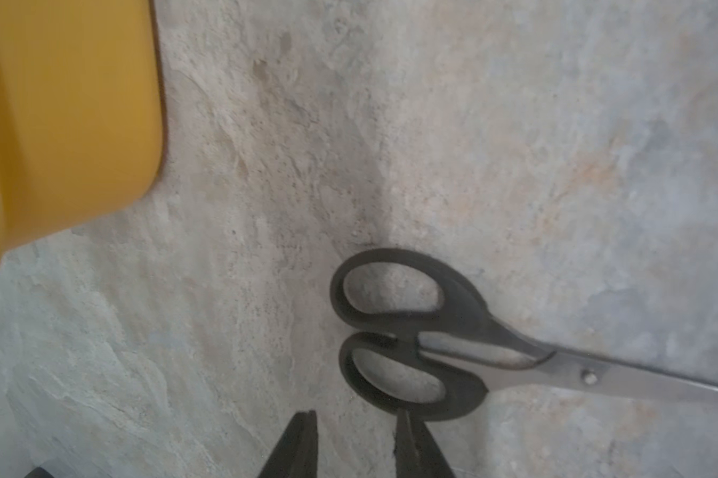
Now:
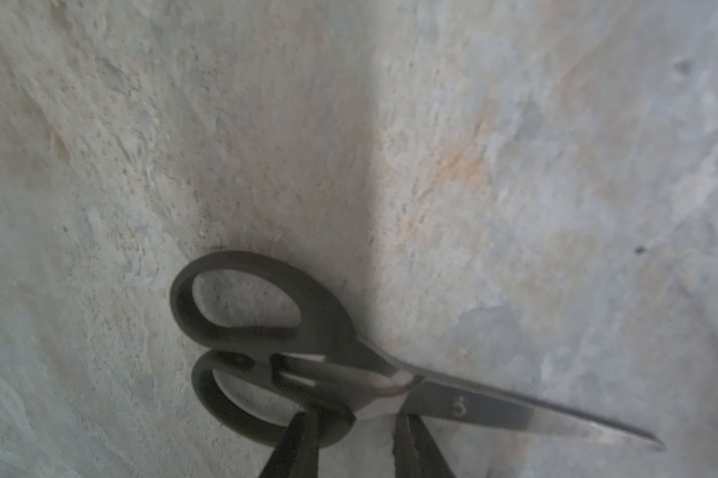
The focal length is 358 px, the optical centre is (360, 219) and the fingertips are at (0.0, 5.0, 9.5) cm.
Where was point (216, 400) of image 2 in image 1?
[355, 377]
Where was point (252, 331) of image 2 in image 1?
[397, 314]
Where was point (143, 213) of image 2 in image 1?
[305, 218]
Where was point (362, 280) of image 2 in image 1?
[498, 268]
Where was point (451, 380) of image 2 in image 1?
[581, 355]
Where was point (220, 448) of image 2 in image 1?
[346, 423]
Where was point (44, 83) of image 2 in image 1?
[237, 120]
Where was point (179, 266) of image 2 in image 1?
[332, 260]
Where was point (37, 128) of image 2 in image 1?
[224, 154]
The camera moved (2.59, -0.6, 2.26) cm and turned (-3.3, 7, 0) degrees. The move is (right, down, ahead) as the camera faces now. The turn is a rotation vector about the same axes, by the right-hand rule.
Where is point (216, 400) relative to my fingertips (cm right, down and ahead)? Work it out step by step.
Same point in image 1: (355, 377)
Lens distortion: small
With the camera's turn undone = (355, 377) rotated by (3.3, -7, 0) degrees = (312, 354)
Parallax in x = 312 − 216 = 96 px
Pixels from centre = 312 − 360 = -48 px
Depth = (focal length × move right − pixels from centre × move ahead) / parallax = (358 × 2.59 − (-48) × 2.26) / 96 = (927.22 − (-108.48)) / 96 = 1035.7 / 96 = 10.8 cm
Right of the camera ≈ -4.3 cm
Down from the camera ≈ 5.1 cm
Offset = (right, down, depth) − fingertips = (-4.3, 5.1, 10.8) − (0.0, 5.0, 9.5) = (-4.3, 0.1, 1.3) cm
Between the fingers? maybe
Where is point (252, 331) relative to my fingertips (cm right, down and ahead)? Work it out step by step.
Same point in image 1: (397, 314)
Lens distortion: small
With the camera's turn undone = (397, 314) rotated by (3.3, -7, 0) degrees = (353, 292)
Parallax in x = 353 − 252 = 101 px
Pixels from centre = 353 − 360 = -7 px
Depth = (focal length × move right − pixels from centre × move ahead) / parallax = (358 × 2.59 − (-7) × 2.26) / 101 = (927.22 − (-15.82)) / 101 = 943.04 / 101 = 9.3 cm
Right of the camera ≈ -2.8 cm
Down from the camera ≈ 2.7 cm
Offset = (right, down, depth) − fingertips = (-2.8, 2.7, 9.3) − (0.0, 5.0, 9.5) = (-2.8, -2.3, -0.2) cm
Between the fingers? no
